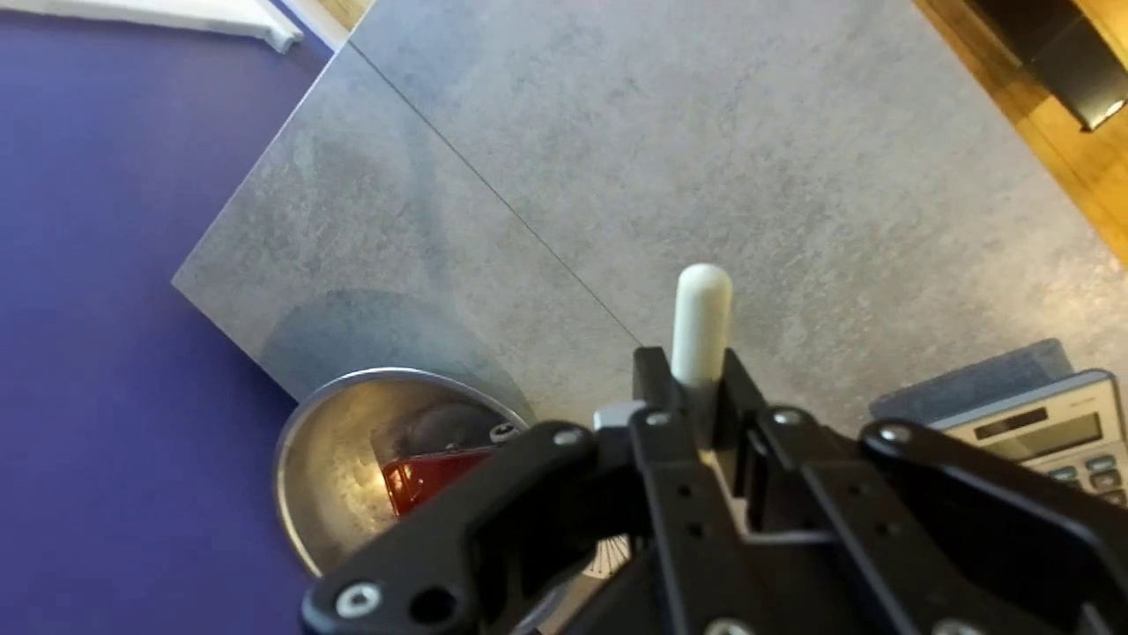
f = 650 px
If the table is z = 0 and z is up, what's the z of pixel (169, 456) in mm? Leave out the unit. 83
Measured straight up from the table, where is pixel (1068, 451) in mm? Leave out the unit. 16
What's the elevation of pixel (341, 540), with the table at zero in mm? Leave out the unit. 49
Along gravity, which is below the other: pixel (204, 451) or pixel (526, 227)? pixel (526, 227)
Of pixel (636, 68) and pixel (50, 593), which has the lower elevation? pixel (636, 68)
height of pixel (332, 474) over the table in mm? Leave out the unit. 36
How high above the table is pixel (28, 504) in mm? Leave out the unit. 154
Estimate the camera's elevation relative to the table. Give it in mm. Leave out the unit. 374
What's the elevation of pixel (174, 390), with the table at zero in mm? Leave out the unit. 49
